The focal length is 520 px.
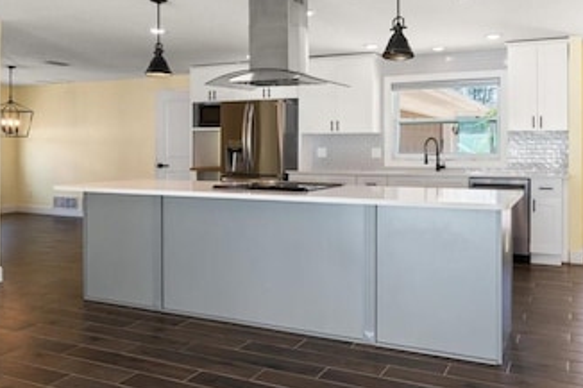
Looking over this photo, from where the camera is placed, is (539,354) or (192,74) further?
(192,74)

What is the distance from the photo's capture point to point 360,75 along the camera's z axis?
6.03 metres

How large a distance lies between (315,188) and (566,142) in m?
3.24

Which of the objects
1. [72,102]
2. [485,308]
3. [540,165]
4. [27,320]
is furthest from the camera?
[72,102]

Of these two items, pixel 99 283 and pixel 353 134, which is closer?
pixel 99 283

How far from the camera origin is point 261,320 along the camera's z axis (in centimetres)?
352

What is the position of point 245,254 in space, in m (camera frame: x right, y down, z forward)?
(-0.28, 0.39, 3.55)

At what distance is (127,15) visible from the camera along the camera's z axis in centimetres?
455

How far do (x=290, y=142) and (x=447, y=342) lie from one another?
13.2ft

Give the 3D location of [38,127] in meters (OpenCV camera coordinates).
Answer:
(-4.48, -1.23, 9.87)

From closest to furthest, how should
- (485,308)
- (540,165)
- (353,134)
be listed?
(485,308) → (540,165) → (353,134)

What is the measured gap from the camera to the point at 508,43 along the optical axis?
525cm

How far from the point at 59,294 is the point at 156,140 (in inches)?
171

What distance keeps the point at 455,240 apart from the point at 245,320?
1.51 metres

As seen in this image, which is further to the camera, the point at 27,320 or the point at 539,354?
the point at 27,320

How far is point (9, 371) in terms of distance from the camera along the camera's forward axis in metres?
3.01

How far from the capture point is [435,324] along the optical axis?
296cm

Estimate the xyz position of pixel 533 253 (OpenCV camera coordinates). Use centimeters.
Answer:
(247, 59, 516)

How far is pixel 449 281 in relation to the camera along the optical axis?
2892 millimetres

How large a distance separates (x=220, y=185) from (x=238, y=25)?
5.60 feet

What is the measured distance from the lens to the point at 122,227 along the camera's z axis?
13.4 feet

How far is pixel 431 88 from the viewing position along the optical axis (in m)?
6.10

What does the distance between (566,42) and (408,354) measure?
12.4 ft
